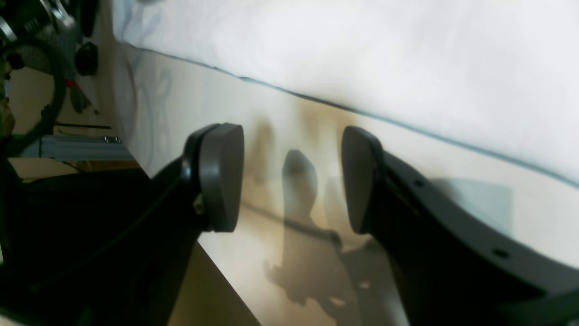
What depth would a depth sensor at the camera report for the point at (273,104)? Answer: 0.174 meters
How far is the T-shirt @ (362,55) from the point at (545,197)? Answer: 0.091 meters
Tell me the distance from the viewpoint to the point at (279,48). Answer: 0.157 meters
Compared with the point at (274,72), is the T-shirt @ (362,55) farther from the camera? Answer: Nope
